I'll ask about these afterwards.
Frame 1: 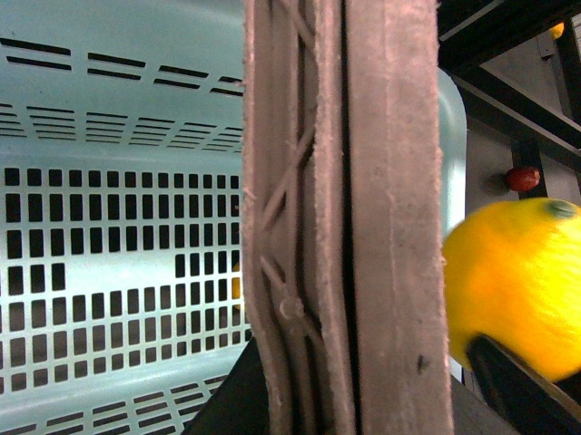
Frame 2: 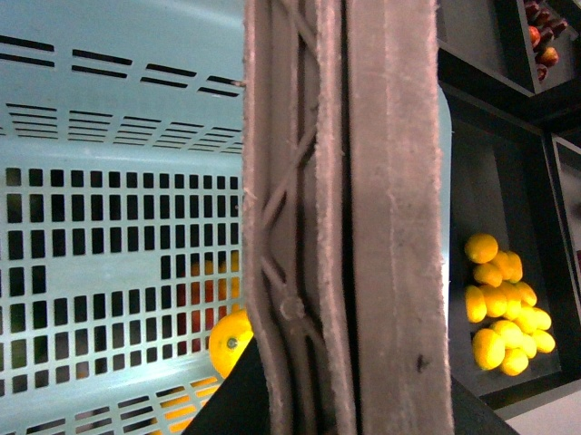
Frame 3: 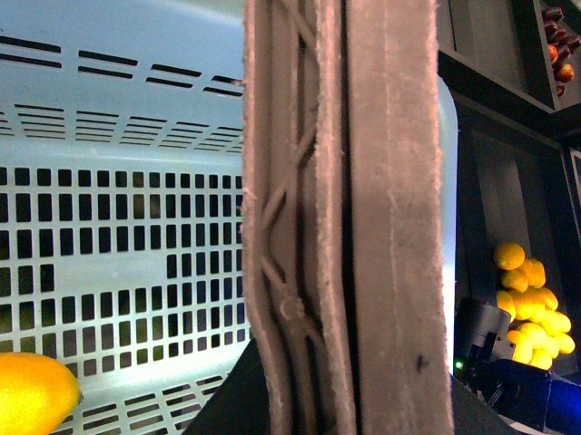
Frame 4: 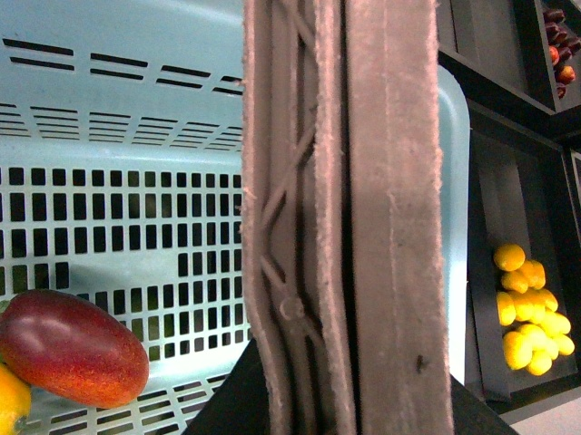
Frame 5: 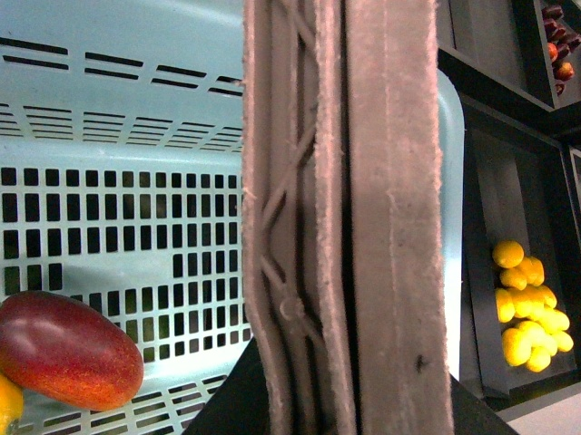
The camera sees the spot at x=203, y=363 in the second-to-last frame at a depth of 32.4 centimetres.
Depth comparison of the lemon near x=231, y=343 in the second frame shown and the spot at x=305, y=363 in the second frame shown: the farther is the lemon near x=231, y=343 in the second frame shown.
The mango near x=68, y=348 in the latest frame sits 22.8 centimetres from the camera.
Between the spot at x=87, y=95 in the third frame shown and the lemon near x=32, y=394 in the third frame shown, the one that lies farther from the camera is the lemon near x=32, y=394 in the third frame shown.
